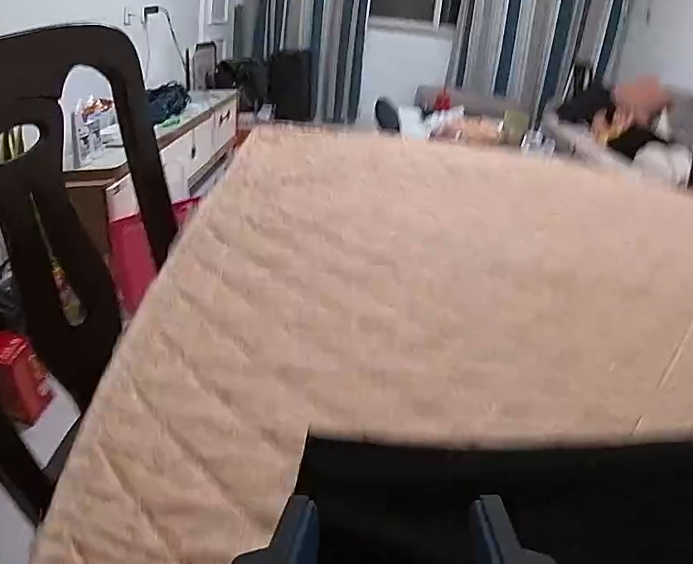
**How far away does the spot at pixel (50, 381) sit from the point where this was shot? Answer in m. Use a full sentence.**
The range from the camera to the spot at pixel (50, 381) is 1.221m.

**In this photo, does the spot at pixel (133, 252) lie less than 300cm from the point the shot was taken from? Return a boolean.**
true

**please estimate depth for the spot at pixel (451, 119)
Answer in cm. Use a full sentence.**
The spot at pixel (451, 119) sits 183.4cm from the camera.

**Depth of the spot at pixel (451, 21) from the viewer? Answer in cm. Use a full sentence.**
Looking through the camera, the spot at pixel (451, 21) is about 384.8cm away.

